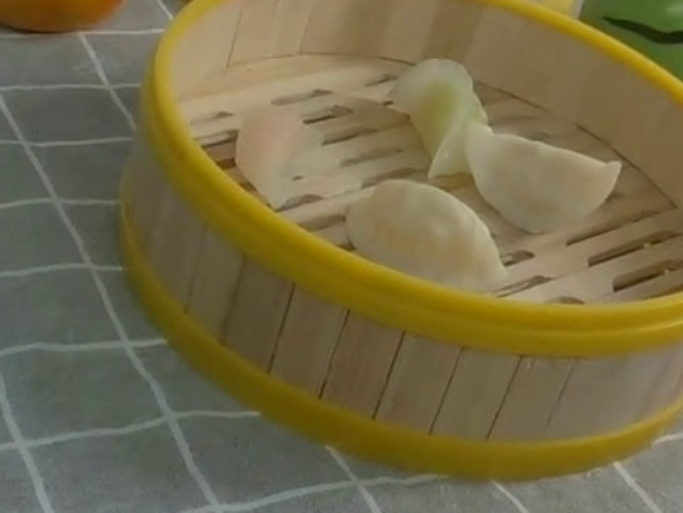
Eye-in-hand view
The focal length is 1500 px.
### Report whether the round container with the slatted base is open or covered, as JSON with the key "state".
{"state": "open"}

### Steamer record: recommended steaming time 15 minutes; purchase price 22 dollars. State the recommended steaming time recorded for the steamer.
The recommended steaming time is 15 minutes.

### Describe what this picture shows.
Four dumplings sit in a round, yellow-rimmed bamboo steamer on a grey cloth with a white grid pattern.

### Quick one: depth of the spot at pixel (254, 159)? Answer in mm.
I'd say 534 mm.

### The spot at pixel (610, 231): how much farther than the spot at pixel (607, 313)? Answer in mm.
Around 91 mm, I think.

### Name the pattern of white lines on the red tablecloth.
A grid, but the cloth is grey.

